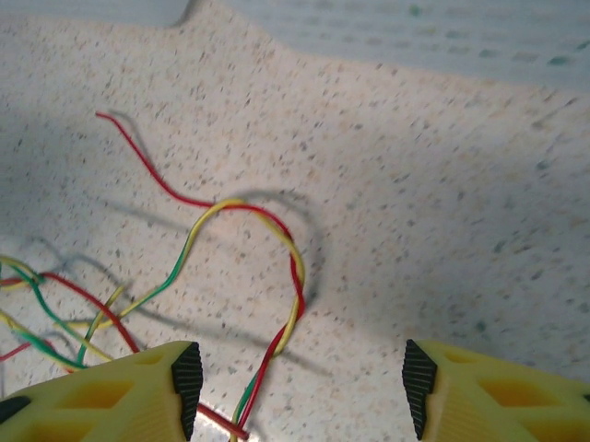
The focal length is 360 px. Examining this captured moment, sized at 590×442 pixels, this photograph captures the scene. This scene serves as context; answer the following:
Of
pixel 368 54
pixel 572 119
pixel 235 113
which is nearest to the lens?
pixel 572 119

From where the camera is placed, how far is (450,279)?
14.4cm

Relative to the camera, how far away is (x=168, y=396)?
0.07 metres

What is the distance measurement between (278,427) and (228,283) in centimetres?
6.9

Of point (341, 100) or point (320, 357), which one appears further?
point (341, 100)

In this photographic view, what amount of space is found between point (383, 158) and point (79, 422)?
0.471ft

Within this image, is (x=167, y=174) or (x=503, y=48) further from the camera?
(x=167, y=174)

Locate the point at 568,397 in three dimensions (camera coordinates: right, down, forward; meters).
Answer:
(0.047, 0.030, 0.062)

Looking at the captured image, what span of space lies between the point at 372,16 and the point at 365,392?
6.89 inches

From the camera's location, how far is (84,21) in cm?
26.3

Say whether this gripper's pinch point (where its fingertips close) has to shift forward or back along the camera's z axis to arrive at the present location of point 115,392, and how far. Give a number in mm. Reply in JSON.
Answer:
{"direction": "back", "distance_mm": 21}

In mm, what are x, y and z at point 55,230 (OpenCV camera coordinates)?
(-155, 4, 230)

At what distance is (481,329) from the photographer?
13.7 cm

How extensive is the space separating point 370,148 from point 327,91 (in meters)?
0.04

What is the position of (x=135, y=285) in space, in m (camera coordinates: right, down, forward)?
(-0.089, 0.034, 0.198)

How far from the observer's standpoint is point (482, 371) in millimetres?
72

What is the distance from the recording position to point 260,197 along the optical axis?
0.18 m

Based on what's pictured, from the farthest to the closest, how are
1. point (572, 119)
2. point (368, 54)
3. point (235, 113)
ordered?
point (235, 113) → point (368, 54) → point (572, 119)

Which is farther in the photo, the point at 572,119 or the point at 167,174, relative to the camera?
the point at 167,174

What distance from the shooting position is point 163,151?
21.1 centimetres

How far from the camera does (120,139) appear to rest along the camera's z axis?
0.740 feet

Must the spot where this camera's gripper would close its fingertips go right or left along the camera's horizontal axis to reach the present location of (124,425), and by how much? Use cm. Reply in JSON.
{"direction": "left", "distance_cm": 2.9}

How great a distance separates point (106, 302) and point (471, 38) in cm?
22.7

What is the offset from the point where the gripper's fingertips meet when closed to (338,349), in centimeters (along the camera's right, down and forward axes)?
(1.7, 1.9, 6.1)

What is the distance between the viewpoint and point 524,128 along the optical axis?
0.478 feet

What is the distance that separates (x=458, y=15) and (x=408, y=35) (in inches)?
0.87

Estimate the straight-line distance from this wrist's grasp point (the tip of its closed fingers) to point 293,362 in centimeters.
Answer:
7.2
